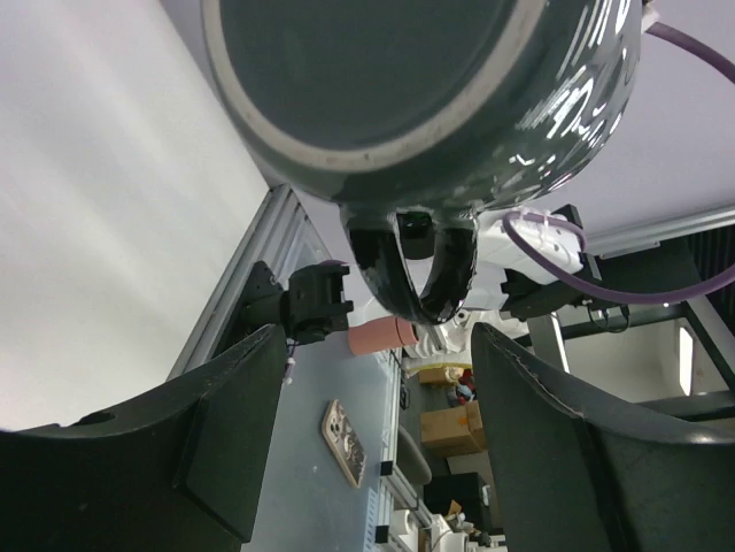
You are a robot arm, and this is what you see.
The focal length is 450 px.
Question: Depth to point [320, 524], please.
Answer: 25.3 in

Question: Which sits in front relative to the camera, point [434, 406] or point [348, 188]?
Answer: point [348, 188]

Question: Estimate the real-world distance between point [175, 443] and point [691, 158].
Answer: 34.7 in

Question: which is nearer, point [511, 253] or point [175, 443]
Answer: point [175, 443]

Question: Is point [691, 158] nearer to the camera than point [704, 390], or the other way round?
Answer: point [691, 158]

